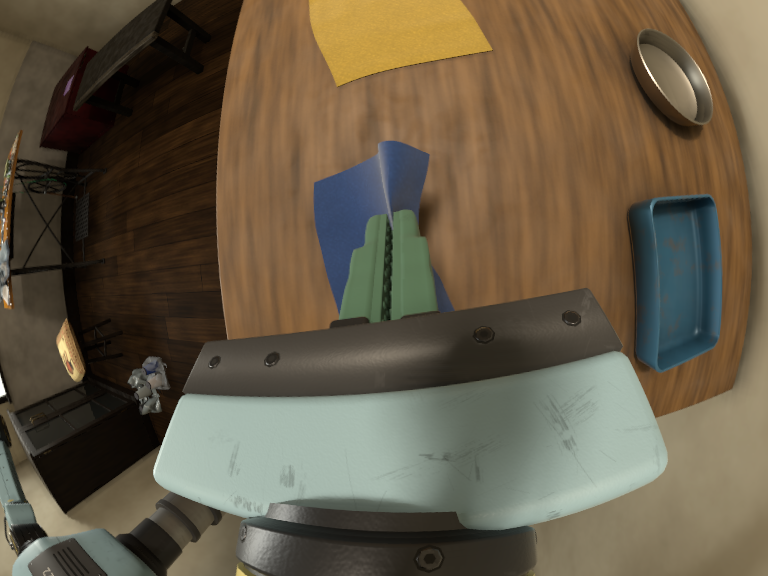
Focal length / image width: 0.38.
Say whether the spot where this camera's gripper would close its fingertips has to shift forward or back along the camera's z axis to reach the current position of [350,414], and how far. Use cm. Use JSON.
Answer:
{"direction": "back", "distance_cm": 9.8}

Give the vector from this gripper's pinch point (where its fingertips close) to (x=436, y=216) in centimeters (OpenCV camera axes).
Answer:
(3.3, -2.2, 5.8)

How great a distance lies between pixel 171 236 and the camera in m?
1.179

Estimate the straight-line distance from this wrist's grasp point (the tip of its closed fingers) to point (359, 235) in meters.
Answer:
0.071

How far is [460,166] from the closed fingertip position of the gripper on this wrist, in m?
0.093

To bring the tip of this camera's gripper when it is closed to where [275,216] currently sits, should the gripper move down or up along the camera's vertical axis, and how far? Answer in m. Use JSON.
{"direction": "up", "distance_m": 0.029}

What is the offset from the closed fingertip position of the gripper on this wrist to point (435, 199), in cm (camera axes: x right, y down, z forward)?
(3.2, -3.4, 5.6)

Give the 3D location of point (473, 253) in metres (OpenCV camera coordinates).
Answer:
(0.065, -0.025, 0.206)

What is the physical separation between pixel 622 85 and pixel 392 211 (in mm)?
263

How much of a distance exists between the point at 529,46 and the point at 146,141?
1.913 metres

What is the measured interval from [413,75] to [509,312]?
22.2 cm

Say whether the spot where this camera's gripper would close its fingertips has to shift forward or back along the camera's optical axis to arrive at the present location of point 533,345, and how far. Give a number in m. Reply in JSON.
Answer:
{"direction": "back", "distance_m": 0.096}

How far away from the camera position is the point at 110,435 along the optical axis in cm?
105.7

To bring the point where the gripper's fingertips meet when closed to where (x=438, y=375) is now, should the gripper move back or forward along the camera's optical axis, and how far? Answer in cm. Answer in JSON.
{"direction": "back", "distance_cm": 9.5}

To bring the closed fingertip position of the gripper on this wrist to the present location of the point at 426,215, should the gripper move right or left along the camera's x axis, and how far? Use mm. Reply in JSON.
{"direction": "right", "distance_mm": 26}

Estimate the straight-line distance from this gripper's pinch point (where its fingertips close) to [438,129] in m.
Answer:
0.108

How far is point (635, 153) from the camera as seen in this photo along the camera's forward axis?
16.9cm

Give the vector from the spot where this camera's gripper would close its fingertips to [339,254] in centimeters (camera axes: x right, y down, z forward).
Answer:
(-4.0, 0.5, 7.2)

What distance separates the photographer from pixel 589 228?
0.615 ft

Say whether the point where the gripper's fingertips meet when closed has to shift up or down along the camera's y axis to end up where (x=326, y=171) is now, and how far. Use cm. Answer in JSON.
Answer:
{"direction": "up", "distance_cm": 6.1}
